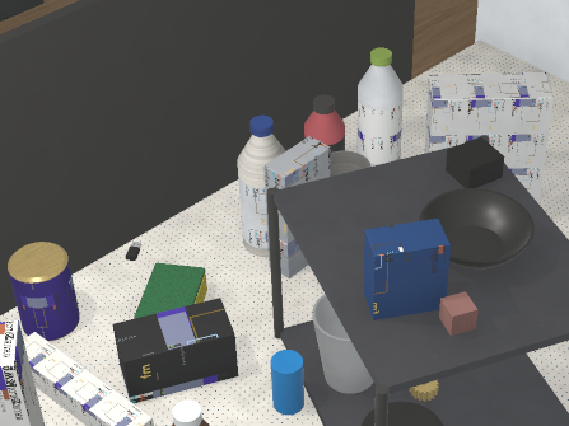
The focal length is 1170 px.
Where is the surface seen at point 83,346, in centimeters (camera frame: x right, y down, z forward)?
(-25.4, 16.8, 147.5)

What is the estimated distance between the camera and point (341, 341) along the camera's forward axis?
1.31 m

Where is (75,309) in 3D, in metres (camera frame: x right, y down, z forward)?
(-0.265, 0.123, 1.485)

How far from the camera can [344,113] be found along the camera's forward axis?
2.12 meters

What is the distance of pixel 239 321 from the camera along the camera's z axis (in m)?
1.50

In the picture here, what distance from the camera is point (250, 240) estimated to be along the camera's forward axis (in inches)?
62.37

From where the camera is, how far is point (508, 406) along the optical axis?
1.36m

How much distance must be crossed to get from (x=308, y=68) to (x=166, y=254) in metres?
0.53

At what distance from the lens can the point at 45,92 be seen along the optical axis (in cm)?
162.0

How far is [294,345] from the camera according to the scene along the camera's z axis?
1.45 m

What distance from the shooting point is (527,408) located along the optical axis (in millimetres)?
1360

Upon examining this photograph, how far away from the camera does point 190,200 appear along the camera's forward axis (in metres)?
1.94

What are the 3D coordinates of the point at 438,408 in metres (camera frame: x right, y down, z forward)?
(0.180, 0.229, 1.365)
